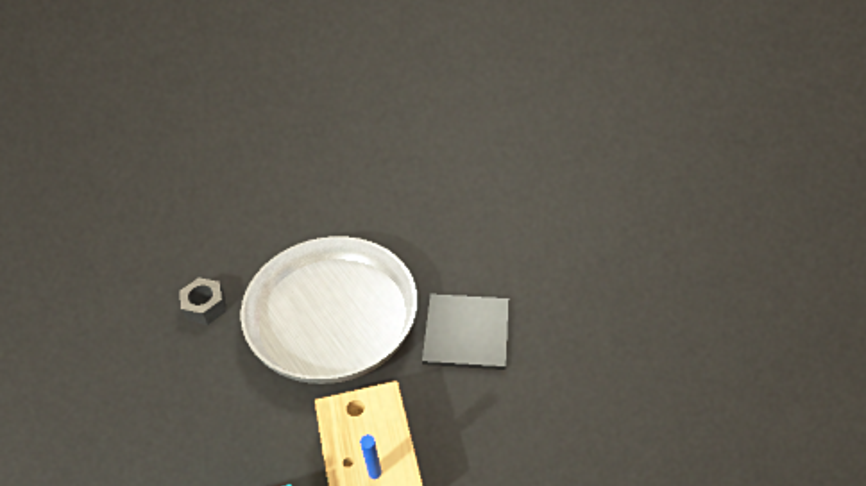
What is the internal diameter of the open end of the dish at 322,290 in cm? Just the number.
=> 10.7
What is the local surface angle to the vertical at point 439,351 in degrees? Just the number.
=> 90
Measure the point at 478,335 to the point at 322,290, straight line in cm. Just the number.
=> 10.9
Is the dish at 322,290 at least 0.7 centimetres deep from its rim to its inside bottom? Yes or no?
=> Yes.
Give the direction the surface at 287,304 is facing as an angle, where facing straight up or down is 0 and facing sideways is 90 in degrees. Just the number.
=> 0
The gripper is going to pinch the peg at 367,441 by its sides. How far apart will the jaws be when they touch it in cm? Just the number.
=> 0.7
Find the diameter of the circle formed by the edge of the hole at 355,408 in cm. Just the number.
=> 1.0
